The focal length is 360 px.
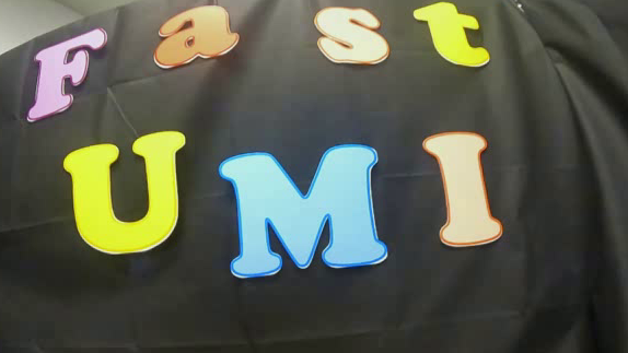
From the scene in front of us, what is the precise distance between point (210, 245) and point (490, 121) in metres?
0.766

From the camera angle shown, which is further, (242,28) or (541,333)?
(242,28)

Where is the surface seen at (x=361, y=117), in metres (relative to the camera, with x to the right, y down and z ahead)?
(0.111, -0.160, 0.812)

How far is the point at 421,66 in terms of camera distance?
862 millimetres

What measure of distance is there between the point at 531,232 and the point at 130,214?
3.134 ft

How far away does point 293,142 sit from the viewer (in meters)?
0.788

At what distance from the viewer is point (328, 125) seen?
803 millimetres

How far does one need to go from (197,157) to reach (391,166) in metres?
0.430

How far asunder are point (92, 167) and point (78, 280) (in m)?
0.316

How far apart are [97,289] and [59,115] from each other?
55.0cm

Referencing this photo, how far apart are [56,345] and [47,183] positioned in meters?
0.490

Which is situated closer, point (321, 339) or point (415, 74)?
point (321, 339)

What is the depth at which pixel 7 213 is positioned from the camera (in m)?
0.672

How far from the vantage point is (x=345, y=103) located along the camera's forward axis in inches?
32.26

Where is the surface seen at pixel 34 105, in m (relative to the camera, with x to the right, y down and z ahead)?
(-0.750, -0.297, 0.749)

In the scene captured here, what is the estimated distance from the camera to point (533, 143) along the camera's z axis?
80.6 centimetres

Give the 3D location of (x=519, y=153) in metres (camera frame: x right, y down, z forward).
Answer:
(0.524, -0.103, 0.800)

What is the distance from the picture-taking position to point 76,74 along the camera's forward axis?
0.803 m

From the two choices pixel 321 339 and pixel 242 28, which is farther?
pixel 242 28

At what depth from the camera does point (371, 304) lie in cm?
70.0

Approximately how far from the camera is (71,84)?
798 millimetres
